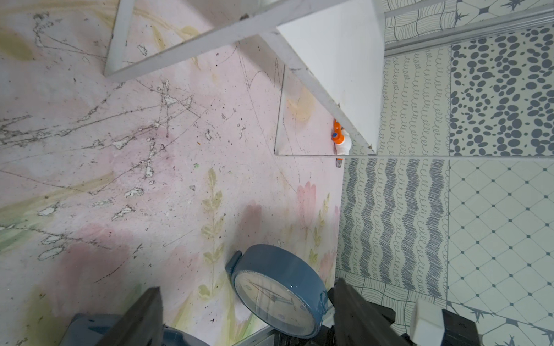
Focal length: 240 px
Input: Work out how far the surface at <97, 18> is from the camera's viewpoint. (in cm) No need to be exact. Number only.
Output: 18
Input: Check which of the surface at <238, 338> and the surface at <110, 210> is farther from the camera.
Output: surface at <238, 338>
Input: Say whether the surface at <39, 184> sits closer to the lens than the surface at <122, 153> does. (Y/N)
Output: Y
Input: Straight-line distance, the surface at <314, 123> to the surface at <39, 184>, in cm? No need to be exact. Number only.
Output: 50
Input: From this vantage point, how far off is the surface at <65, 94>, in cm? No need to be exact. Number only.
Output: 16
Input: Find the distance between the surface at <314, 123> and the camera. (in cm) No need to be exact. Number only.
Output: 57
